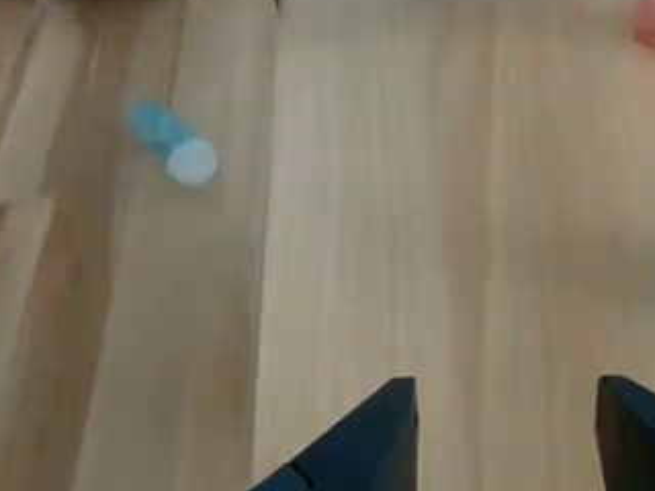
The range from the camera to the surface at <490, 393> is 147 mm.
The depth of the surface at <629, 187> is 176 mm.
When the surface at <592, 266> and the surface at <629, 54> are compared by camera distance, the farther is the surface at <629, 54>.
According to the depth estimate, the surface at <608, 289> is 158 mm from the camera.
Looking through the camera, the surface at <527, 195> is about 180 mm away.
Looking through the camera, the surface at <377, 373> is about 156 mm away.
